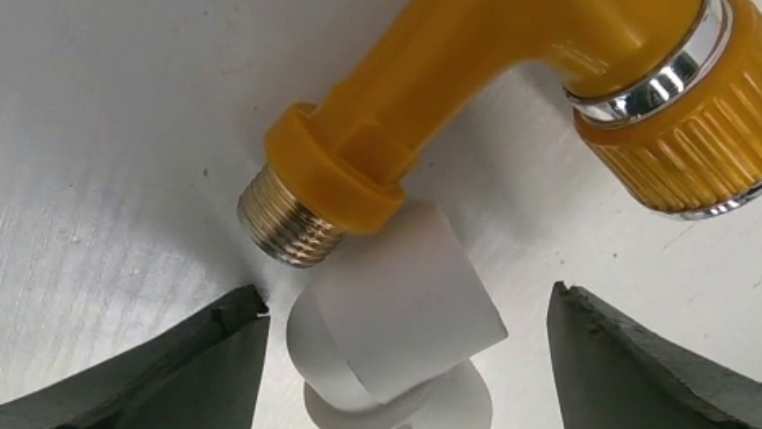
Placing cropped thumbnails of the short white pipe fitting @ column 394, row 339 and the orange faucet @ column 541, row 2 side by side in their original left-to-right order, which would be at the left end, the orange faucet @ column 541, row 2 or the short white pipe fitting @ column 394, row 339?
Answer: the short white pipe fitting
A list of the two items meant to run from left to right was accidentally written right to left. Which item heads that mistaken list, the orange faucet @ column 541, row 2 or the short white pipe fitting @ column 394, row 339?
Answer: the orange faucet
